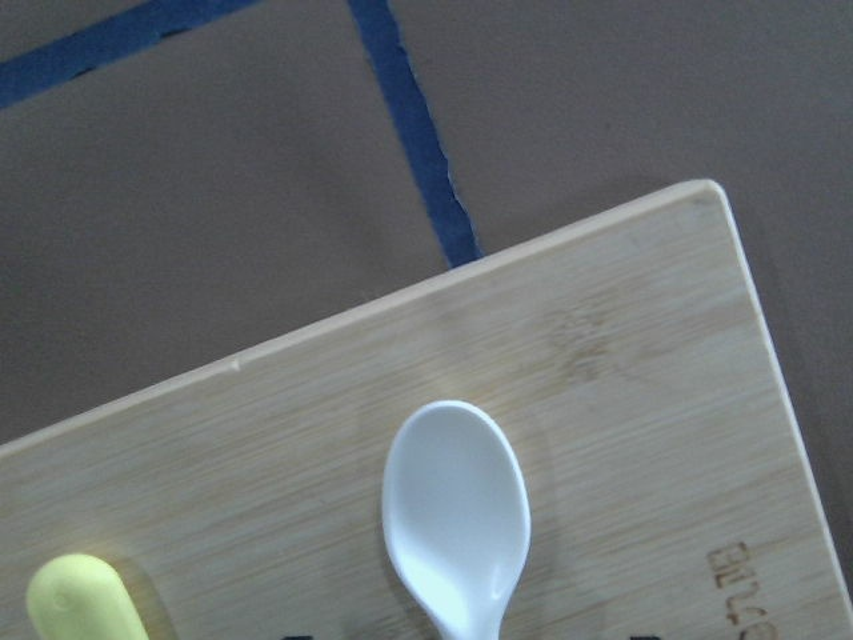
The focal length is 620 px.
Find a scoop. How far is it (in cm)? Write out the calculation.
Location: (455, 496)
Edges: (383, 520), (529, 520)
Apparent span = 529 − 383 = 146 px
Real span ≈ 3.4 cm
Distance from the camera = focal length × real span ÷ apparent span = 620 × 3.4 ÷ 146 = 14.4 cm
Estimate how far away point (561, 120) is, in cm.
15.3
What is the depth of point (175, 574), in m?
0.15
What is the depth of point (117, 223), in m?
0.15
